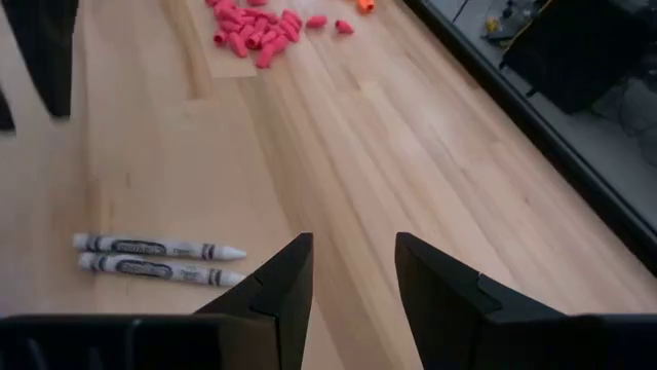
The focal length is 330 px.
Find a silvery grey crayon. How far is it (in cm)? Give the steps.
Location: (87, 242)
Endpoints: (73, 241), (245, 255)
Apparent span = sqrt((245 - 73)^2 + (255 - 241)^2) = 173 px
True span: about 9.4 cm
Distance from the camera = focal length * true span / apparent span = 330 * 9.4 / 173 = 17.9 cm
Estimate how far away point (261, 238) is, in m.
0.211
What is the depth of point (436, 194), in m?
0.270
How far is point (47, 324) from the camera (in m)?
0.034
